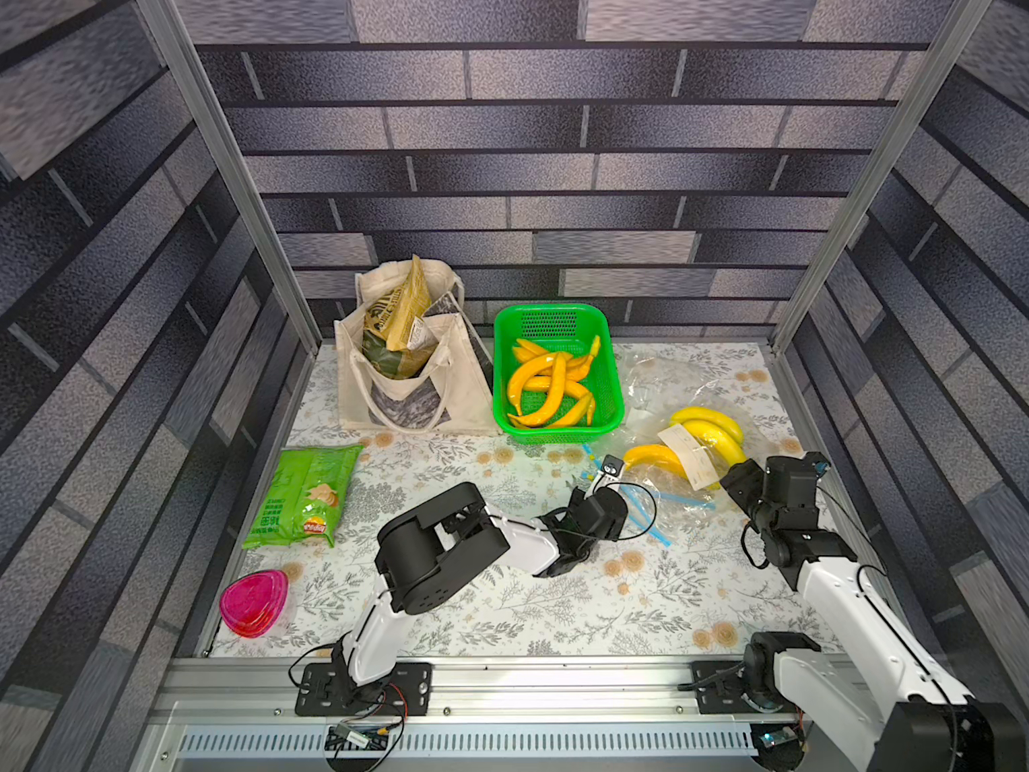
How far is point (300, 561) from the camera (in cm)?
89.1
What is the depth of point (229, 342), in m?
0.928
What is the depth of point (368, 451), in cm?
103.3
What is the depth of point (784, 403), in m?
1.122
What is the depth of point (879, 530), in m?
0.931
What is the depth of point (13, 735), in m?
0.534
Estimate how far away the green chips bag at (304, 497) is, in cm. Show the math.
Edge pixels: (267, 486), (341, 508)
Physical size ≈ 14.7 cm
Size in the image = √((341 − 267)² + (508 − 486)²) = 77 px
Focal length ≈ 490 px
Depth = focal length × physical size ÷ size in the image = 490 × 14.7 ÷ 77 = 93.5 cm
